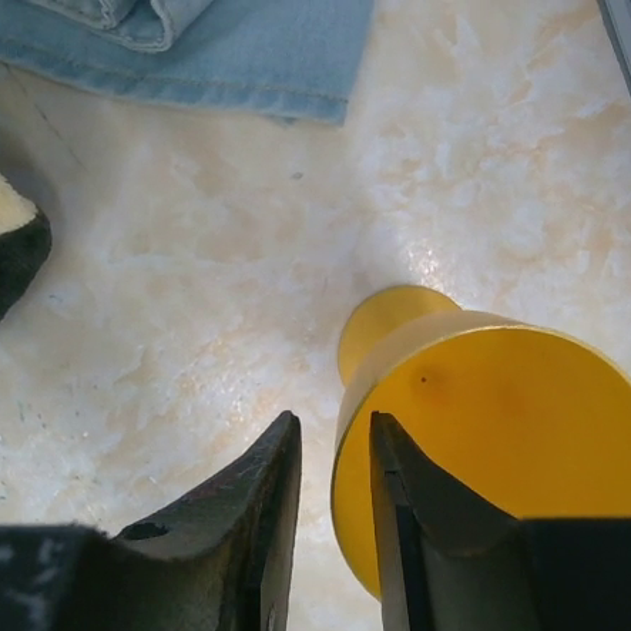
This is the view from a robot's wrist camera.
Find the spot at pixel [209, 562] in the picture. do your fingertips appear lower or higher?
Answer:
higher
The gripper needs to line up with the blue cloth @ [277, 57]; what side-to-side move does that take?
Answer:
0.029 m to the left
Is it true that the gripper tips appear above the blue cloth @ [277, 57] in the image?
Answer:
no
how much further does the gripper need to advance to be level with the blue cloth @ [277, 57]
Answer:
0.178 m
